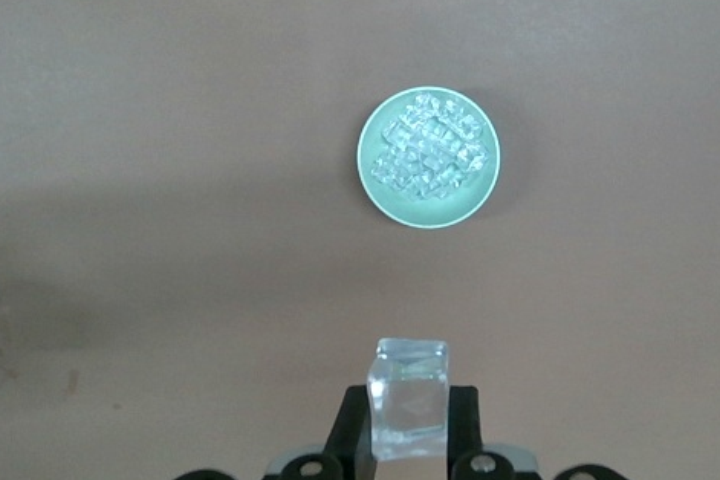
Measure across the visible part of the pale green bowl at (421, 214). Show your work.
True span: about 13.4 cm
Edges: (358, 158), (500, 158)
Span in the image = 500 - 358 = 142 px
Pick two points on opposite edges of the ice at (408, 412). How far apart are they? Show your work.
True span: about 3.1 cm
Edges: (408, 340), (408, 457)
Span in the image = 457 - 340 = 117 px
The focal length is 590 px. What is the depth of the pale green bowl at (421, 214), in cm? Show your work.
Depth = focal length * true span / span in the image = 590 * 13.4 / 142 = 55.7 cm
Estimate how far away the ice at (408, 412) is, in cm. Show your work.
Depth = focal length * true span / span in the image = 590 * 3.1 / 117 = 15.6 cm
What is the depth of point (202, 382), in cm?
65.1
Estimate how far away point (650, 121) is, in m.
0.60
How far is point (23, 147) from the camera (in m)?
0.60
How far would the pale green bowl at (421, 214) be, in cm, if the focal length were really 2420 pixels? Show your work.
Depth = focal length * true span / span in the image = 2420 * 13.4 / 142 = 228.4 cm
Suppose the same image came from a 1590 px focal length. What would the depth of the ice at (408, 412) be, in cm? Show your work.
Depth = focal length * true span / span in the image = 1590 * 3.1 / 117 = 42.1 cm
